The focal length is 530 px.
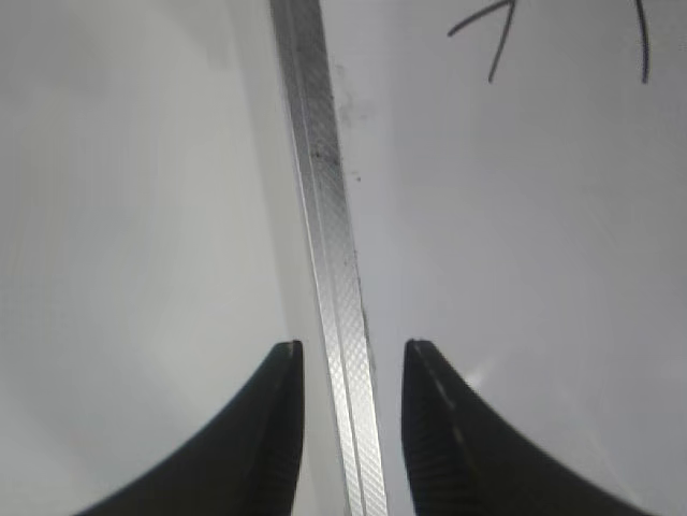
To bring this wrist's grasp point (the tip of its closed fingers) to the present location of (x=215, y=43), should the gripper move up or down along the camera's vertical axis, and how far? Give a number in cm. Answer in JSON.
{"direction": "up", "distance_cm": 10.7}

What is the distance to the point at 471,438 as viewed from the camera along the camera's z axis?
0.259 feet

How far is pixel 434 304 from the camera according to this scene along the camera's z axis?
0.25 metres

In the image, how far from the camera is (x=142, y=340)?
9.73 inches

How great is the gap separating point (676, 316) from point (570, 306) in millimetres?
51

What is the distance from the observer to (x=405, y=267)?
24.7 cm

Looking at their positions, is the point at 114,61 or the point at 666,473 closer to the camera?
the point at 114,61

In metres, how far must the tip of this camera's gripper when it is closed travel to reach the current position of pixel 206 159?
0.12

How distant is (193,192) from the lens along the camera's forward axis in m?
0.21

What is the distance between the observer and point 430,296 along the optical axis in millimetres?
252

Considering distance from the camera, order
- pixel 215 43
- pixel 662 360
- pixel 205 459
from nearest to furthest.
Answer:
pixel 205 459 < pixel 215 43 < pixel 662 360

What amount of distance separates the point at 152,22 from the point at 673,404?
298 mm

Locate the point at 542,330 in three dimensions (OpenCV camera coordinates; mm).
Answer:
(98, 44, 261)

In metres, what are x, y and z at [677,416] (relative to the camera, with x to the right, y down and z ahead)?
(0.172, 0.090, 0.274)

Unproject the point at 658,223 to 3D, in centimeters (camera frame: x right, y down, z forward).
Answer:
(14.3, -0.8, 24.2)

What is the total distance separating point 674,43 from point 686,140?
41 mm

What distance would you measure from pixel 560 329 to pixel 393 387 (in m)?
0.09

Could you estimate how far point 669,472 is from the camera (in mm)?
285

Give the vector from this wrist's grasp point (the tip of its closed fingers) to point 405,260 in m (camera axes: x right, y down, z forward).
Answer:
(0.026, -0.026, 0.126)

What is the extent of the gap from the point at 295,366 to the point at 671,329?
23.0cm

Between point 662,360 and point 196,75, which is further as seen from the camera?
point 662,360

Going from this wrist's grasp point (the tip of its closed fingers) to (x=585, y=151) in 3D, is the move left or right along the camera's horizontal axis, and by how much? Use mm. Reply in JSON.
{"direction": "right", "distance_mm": 104}

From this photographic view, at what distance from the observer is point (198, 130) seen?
0.20 metres

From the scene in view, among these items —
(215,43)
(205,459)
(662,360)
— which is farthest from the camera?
(662,360)

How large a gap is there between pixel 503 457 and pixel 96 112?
190mm

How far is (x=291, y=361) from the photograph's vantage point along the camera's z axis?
0.10 metres

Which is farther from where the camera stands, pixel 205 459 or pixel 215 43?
pixel 215 43
